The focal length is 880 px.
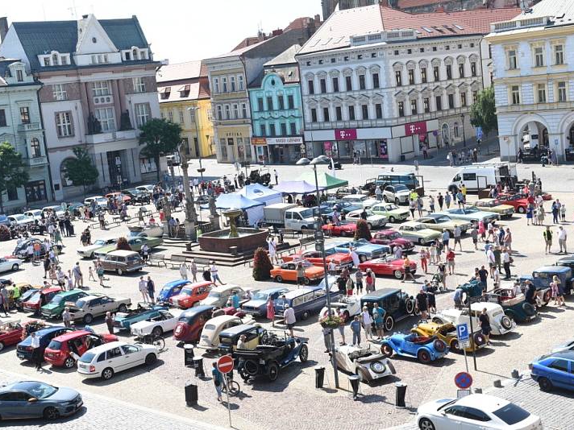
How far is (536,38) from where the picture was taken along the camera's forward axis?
68.5 meters

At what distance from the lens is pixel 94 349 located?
3101 cm

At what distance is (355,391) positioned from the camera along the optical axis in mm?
26246

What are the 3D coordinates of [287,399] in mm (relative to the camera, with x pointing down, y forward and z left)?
(5678, 26906, -12)

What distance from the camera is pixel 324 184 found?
58121 millimetres

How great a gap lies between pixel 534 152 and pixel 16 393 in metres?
53.8

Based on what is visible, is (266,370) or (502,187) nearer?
(266,370)

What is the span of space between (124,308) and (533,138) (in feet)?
150

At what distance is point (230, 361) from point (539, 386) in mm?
8950

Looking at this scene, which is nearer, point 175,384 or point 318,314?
point 175,384

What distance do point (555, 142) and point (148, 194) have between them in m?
35.0

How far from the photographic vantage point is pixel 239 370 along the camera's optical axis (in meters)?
29.1

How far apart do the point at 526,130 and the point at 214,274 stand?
45076 mm

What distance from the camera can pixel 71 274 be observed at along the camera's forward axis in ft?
158

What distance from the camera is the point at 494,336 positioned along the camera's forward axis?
30221mm

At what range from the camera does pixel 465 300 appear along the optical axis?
34175 millimetres

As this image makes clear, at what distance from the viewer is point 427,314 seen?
33.6 meters

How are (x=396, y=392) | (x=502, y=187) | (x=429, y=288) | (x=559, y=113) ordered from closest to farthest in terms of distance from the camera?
(x=396, y=392) → (x=429, y=288) → (x=502, y=187) → (x=559, y=113)

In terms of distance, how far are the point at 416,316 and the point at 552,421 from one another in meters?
11.7

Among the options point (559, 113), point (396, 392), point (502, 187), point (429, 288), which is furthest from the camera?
point (559, 113)

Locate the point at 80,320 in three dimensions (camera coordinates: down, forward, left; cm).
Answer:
(480, 3970, 936)

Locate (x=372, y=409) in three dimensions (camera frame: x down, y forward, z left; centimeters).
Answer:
(560, 2523, -245)

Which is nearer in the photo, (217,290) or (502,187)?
(217,290)
